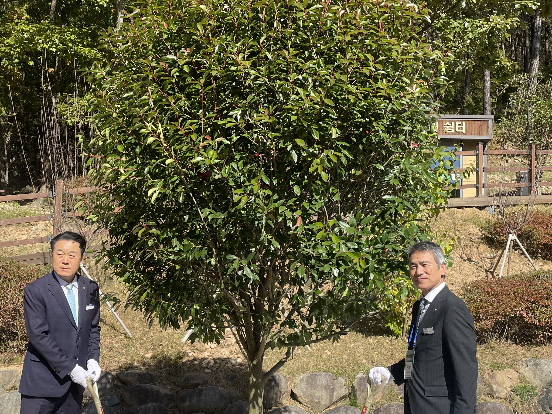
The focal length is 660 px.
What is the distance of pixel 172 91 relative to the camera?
4.35 meters

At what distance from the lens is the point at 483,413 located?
23.6 ft

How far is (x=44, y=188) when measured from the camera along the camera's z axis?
463 inches

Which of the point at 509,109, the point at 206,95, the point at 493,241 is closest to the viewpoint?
the point at 206,95

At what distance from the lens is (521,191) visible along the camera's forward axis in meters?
14.1

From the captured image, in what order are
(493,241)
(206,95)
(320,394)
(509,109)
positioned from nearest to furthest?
(206,95) < (320,394) < (493,241) < (509,109)

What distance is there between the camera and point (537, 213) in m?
12.6

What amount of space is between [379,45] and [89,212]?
2.46m

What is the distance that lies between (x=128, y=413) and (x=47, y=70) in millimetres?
8680

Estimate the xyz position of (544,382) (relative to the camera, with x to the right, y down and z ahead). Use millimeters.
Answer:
(3020, 1992, 7609)

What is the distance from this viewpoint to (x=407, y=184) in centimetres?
461

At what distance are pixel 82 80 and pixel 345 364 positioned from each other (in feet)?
43.6

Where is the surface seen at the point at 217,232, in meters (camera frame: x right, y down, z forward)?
(-0.38, 0.17, 4.31)

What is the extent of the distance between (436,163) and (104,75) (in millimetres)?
2522

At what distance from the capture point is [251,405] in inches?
203

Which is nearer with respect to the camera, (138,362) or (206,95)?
(206,95)

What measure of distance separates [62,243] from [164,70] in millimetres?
1439

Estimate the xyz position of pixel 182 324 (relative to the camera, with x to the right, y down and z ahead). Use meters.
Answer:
(-1.41, 1.78, 9.80)

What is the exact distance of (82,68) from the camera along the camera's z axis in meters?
5.47

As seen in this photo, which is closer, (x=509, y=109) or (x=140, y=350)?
(x=140, y=350)

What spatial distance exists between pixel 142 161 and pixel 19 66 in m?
16.9

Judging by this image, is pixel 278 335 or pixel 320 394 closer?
pixel 278 335

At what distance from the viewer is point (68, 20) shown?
75.9 feet
